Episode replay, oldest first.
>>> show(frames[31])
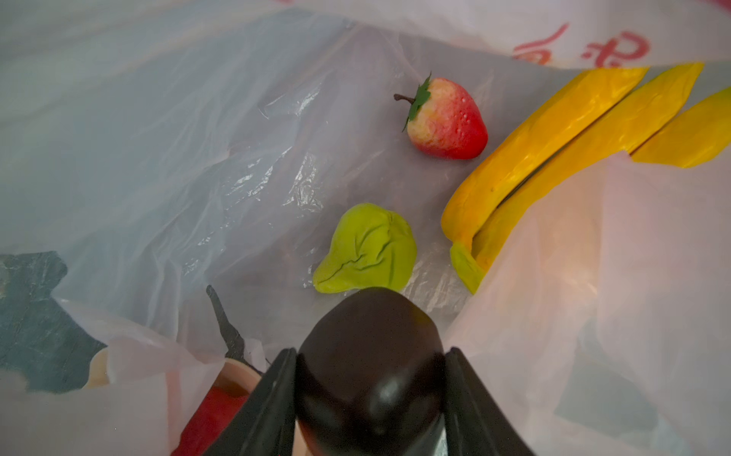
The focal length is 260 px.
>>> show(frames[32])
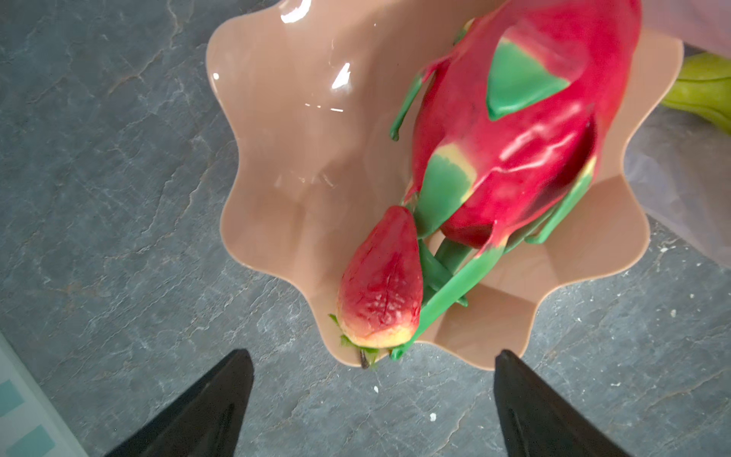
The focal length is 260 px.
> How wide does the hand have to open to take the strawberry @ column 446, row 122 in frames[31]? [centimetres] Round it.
6 cm
